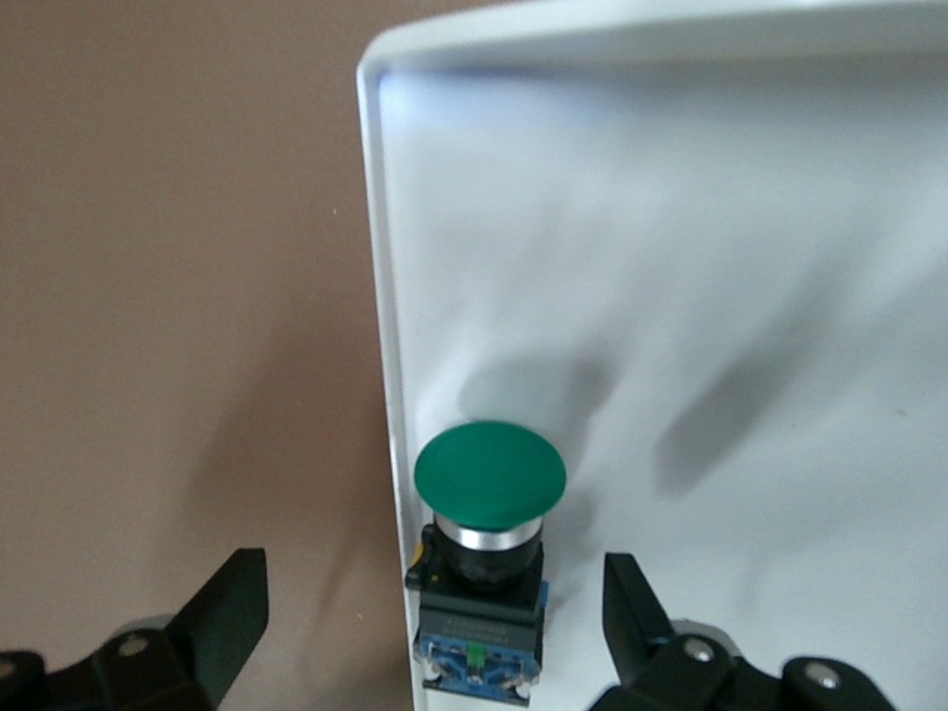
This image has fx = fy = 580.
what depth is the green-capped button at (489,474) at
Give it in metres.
The green-capped button at (489,474) sits about 0.192 metres away.
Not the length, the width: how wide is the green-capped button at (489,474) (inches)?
Approximately 2.0 inches.
